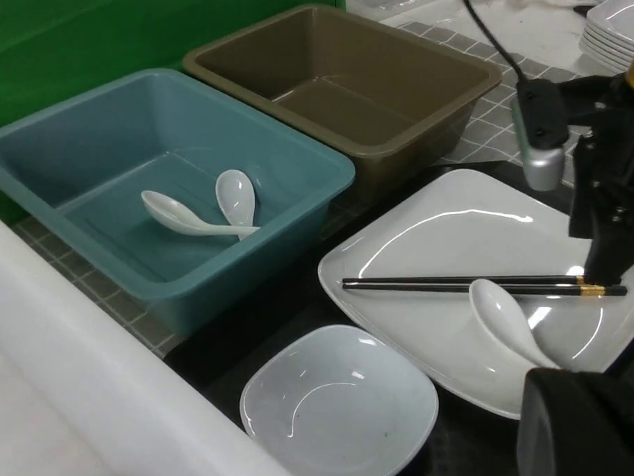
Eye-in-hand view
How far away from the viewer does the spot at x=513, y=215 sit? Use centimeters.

Around 61.2 cm.

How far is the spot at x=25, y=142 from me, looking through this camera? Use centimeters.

60.8 cm from the camera.

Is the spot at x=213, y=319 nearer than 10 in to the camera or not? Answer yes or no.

No.

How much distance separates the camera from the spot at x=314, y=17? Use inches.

31.4 in.

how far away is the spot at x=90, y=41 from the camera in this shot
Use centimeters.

It's 63.8 cm away.

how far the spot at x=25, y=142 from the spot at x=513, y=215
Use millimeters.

About 474 mm.

